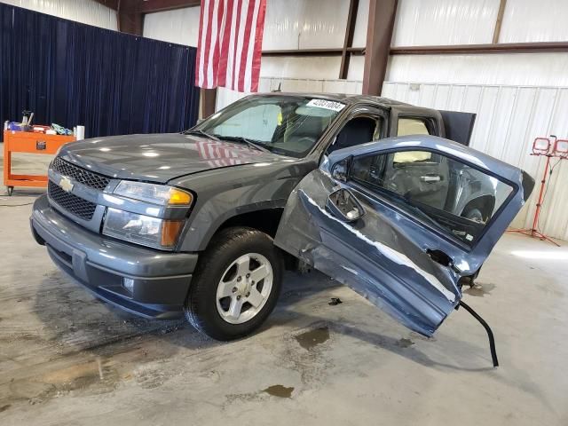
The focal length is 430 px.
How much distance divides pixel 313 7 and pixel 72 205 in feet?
31.8

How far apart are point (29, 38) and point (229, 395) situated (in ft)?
37.0

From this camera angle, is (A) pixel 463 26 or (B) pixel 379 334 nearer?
(B) pixel 379 334

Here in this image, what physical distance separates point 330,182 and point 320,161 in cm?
32

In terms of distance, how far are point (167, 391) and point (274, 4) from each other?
11345 mm

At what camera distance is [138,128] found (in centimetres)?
1273

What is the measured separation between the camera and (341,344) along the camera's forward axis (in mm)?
2830

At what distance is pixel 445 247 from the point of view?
2336 mm

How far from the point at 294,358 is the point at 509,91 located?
265 inches

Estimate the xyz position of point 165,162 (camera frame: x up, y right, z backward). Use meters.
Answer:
(0.29, -0.68, -2.44)

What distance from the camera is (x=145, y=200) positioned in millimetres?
2203

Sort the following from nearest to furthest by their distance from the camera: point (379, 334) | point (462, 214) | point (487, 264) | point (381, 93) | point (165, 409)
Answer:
point (165, 409)
point (462, 214)
point (379, 334)
point (487, 264)
point (381, 93)

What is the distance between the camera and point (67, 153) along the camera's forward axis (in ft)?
8.91

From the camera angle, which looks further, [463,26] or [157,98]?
[157,98]

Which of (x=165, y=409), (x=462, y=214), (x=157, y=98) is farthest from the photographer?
(x=157, y=98)

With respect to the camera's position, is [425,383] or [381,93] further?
[381,93]

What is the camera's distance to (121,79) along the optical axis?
39.2 feet

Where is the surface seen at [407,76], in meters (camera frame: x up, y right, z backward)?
(2.83, 2.57, -8.87)

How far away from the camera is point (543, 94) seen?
6.95 metres

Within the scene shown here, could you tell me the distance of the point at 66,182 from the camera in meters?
2.56

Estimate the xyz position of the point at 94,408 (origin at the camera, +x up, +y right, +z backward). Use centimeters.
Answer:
(-91, -88, -198)

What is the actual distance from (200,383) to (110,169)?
4.13 ft

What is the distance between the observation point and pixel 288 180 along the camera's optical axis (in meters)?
2.71
